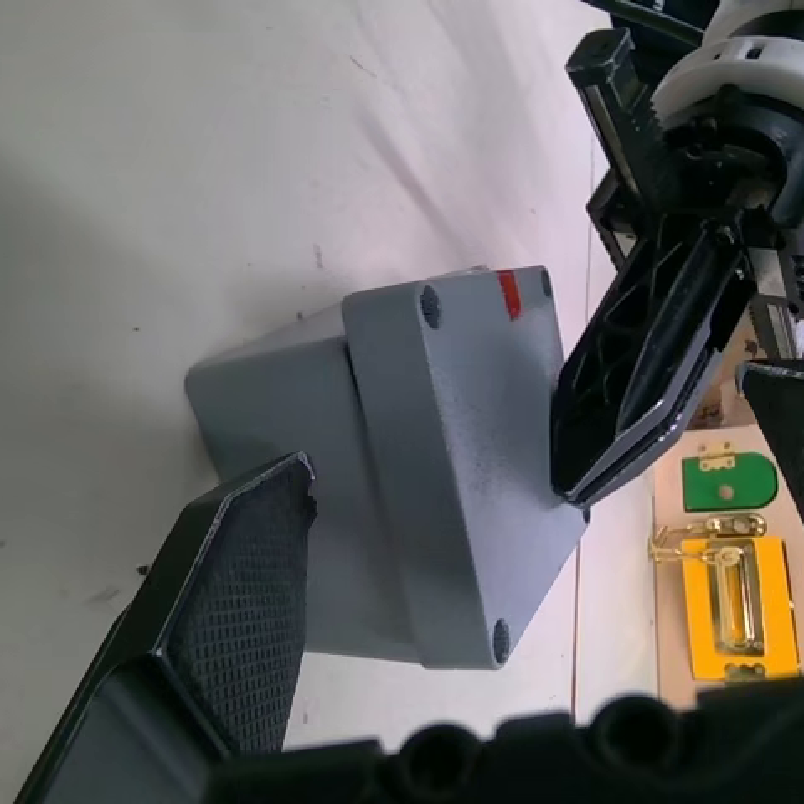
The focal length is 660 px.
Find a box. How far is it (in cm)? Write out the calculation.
Position in the image: (280, 434)
Opposite edges: (359, 291), (435, 669)
Apparent span = √((435 - 359)² + (669 - 291)²) = 386 px
Physical span ≈ 6.3 cm
Depth = focal length · physical span / apparent span = 660 · 6.3 / 386 = 10.8 cm
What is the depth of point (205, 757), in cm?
6.4
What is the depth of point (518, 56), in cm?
31.6
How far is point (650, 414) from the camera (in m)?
0.132
